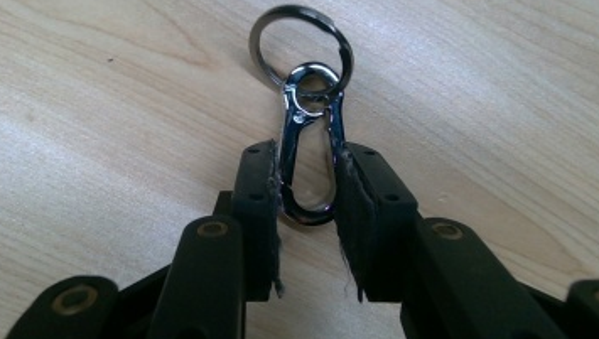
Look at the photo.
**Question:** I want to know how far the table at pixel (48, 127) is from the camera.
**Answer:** 10.4 cm.

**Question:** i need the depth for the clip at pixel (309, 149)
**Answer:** 11.3 cm.

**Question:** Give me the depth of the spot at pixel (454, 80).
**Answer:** 12.1 cm.

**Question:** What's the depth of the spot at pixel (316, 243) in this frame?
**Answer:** 11.9 cm.

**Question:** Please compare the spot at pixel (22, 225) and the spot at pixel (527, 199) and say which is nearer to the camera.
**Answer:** The spot at pixel (22, 225).

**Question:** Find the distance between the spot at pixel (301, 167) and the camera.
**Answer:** 10.7 cm.

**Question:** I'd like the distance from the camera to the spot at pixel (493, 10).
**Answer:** 12.1 cm.

